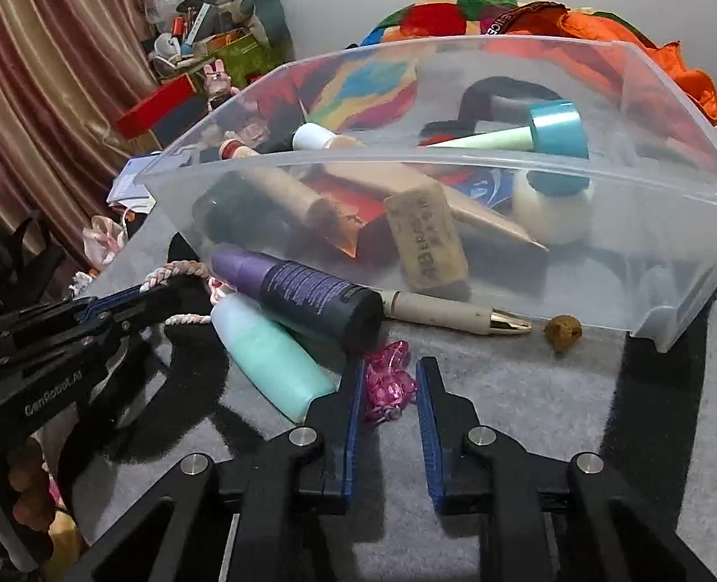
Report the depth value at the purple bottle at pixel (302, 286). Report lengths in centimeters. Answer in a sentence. The purple bottle at pixel (302, 286) lies at roughly 12.7 cm from the camera.
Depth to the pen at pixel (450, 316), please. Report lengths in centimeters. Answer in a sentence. Measured from the camera, the pen at pixel (450, 316) is 13.1 cm away.
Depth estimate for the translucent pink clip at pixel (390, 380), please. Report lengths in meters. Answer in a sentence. The distance from the camera to the translucent pink clip at pixel (390, 380) is 0.124 m.
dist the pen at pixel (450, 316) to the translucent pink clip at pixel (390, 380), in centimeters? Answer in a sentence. The pen at pixel (450, 316) and the translucent pink clip at pixel (390, 380) sit about 3.3 cm from each other.
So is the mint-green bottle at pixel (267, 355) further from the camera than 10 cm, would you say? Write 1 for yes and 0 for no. 1
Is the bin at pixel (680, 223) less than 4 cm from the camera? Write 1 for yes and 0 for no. 0
